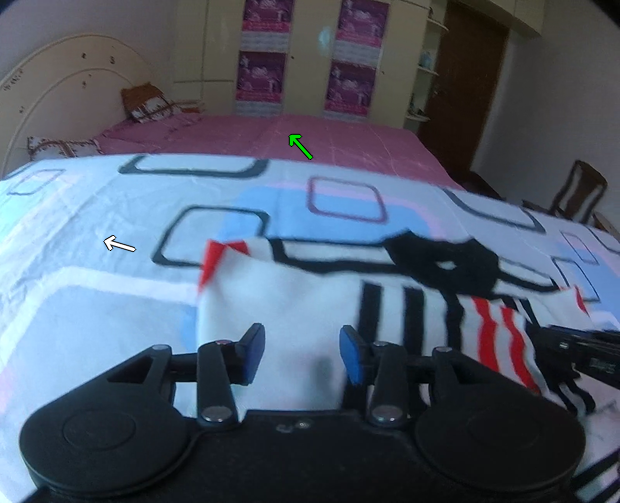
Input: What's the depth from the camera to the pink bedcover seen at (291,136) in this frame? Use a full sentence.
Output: The pink bedcover seen at (291,136) is at a depth of 130.2 cm.
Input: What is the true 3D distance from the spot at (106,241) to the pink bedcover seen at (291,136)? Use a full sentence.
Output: A straight line from the spot at (106,241) to the pink bedcover seen at (291,136) would be 121.0 cm long.
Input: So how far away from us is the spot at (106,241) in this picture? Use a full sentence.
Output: Looking through the camera, the spot at (106,241) is about 25.6 cm away.
